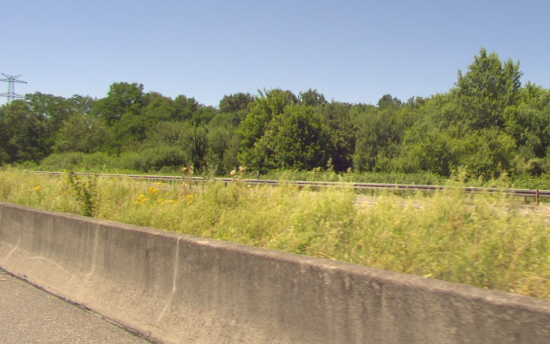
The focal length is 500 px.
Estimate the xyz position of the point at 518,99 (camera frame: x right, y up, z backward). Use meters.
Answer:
(22.41, 6.45, -43.64)

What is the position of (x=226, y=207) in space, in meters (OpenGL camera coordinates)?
(-0.66, -0.49, -7.43)

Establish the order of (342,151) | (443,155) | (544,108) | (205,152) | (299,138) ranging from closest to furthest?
(443,155) → (544,108) → (299,138) → (342,151) → (205,152)

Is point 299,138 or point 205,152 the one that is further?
point 205,152

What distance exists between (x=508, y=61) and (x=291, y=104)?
25863mm

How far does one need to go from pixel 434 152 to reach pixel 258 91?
34.6 metres

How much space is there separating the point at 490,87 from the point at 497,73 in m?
4.06

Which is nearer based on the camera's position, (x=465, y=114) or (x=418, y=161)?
(x=418, y=161)

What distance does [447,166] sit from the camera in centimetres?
3177

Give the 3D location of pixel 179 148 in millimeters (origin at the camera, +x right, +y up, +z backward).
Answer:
(-14126, 3615, -79922)

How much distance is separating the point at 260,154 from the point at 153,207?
5019cm

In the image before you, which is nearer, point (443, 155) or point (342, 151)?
point (443, 155)

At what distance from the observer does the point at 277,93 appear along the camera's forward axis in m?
63.1

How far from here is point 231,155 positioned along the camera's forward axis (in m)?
65.5

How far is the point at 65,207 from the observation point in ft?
26.5

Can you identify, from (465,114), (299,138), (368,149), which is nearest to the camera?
(465,114)

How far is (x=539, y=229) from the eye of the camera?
136 inches

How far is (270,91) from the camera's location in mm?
63399

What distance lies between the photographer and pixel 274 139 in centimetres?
5726

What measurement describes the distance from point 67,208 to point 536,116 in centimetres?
3722

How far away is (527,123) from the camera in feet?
125

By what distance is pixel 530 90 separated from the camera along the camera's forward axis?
4071 cm

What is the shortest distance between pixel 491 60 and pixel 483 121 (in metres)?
6.18
